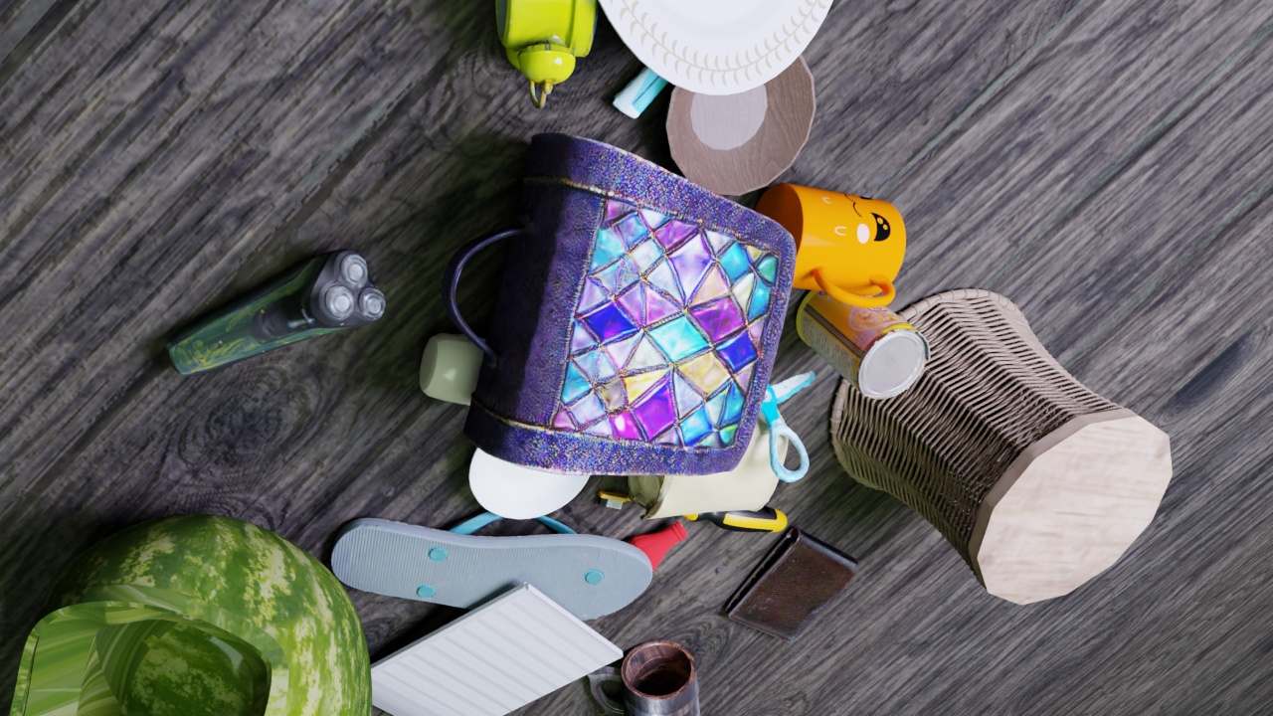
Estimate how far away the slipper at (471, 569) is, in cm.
78.6
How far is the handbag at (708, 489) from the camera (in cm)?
78.5
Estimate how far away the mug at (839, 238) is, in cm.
70.3
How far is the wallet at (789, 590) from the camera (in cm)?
94.6
